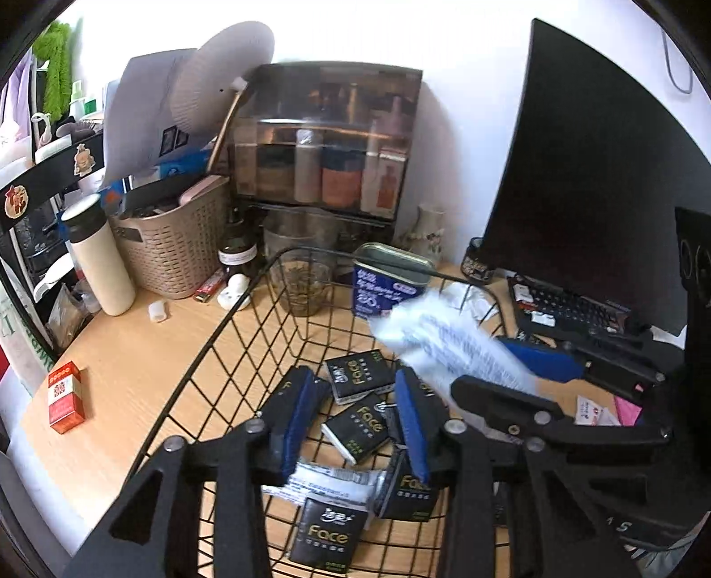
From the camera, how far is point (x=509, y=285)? 16.2 in.
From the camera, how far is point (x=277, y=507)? 6.5 in.
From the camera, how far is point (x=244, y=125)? 10.6 in.
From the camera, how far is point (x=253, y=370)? 10.6 in.
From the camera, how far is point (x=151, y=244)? 10.6 in.
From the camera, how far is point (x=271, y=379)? 10.3 in.
